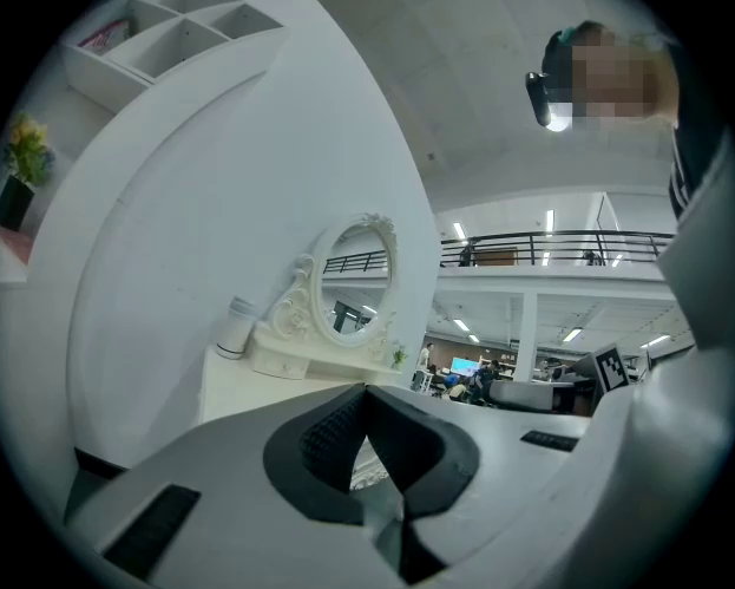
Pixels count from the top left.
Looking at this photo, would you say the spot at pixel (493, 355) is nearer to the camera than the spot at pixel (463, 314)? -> nope
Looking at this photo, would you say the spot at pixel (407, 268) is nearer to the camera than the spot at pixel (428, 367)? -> yep
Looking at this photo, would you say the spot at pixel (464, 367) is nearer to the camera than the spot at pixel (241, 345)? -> nope
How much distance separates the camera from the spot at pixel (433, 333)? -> roughly 6.34 meters
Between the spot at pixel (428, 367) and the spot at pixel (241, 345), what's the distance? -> roughly 6.87 meters
